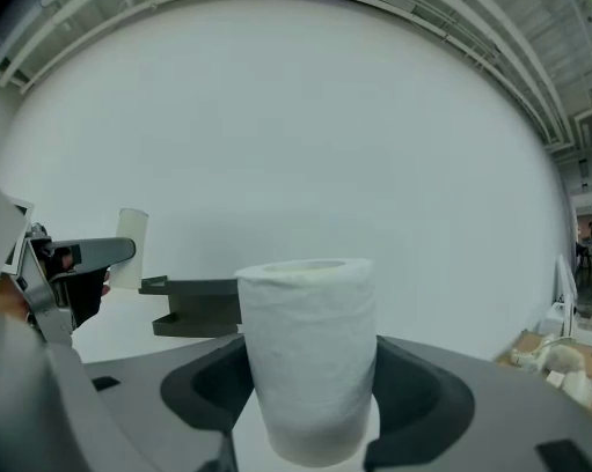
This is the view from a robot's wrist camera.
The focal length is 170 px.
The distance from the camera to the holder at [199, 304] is 11.9 in.
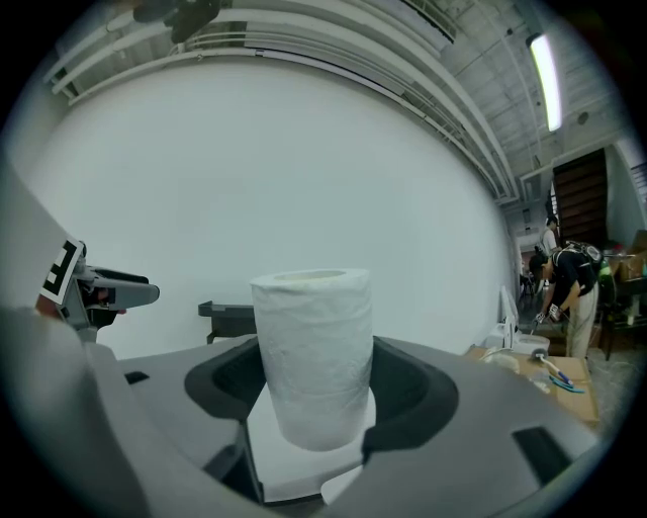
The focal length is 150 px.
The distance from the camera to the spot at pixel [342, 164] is 21.1 in.
